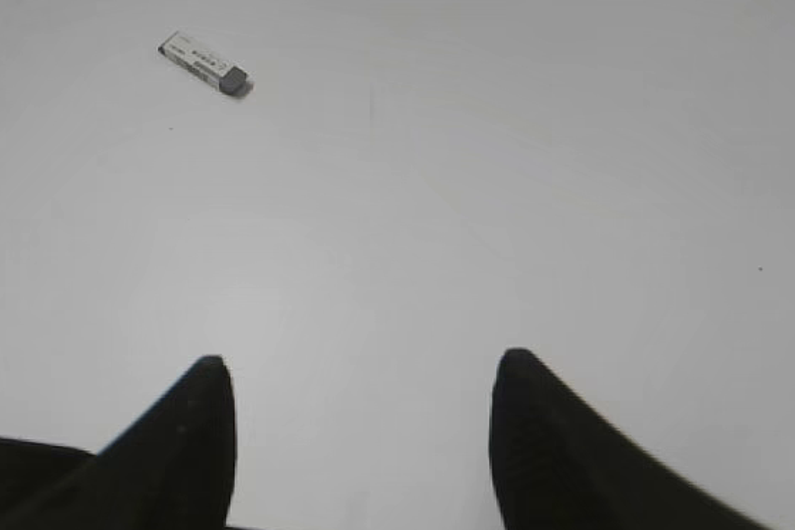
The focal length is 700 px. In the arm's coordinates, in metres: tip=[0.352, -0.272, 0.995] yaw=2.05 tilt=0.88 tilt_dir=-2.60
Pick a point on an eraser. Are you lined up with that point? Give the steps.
Eraser: pixel (181, 49)
Spot straight below the gripper: (393, 526)
Gap right in the image ≈ -0.119 m
Gap up in the image ≈ 0.269 m
Image right, in the arm's axes = (cos(yaw), sin(yaw)) = (cos(2.05), sin(2.05)) = (-0.461, 0.887)
Image up, in the arm's axes = (-sin(yaw), cos(yaw)) = (-0.887, -0.461)
Move = gap right × image right + gap up × image up = -0.119 × (-0.461, 0.887) + 0.269 × (-0.887, -0.461) = (-0.184, -0.230) m
New position = tip + move = (0.352, -0.272) + (-0.184, -0.230) = (0.168, -0.502) m
Distance to move = √((-0.184)² + (-0.230)²) = 0.295 m
Lined up (within 0.02 m)? 0.295 ≥ 0.02, so no
